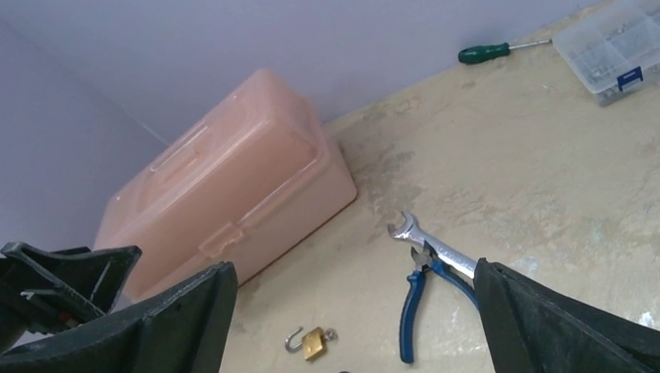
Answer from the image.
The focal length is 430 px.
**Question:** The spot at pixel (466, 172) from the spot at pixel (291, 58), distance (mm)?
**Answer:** 419 millimetres

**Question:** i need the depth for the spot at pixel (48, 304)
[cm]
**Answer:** 38.2 centimetres

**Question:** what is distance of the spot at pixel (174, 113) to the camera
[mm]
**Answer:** 1013 millimetres

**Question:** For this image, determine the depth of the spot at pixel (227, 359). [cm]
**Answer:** 69.2 centimetres

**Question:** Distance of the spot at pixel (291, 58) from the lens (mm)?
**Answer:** 832 millimetres

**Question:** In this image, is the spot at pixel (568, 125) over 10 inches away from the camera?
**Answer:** yes

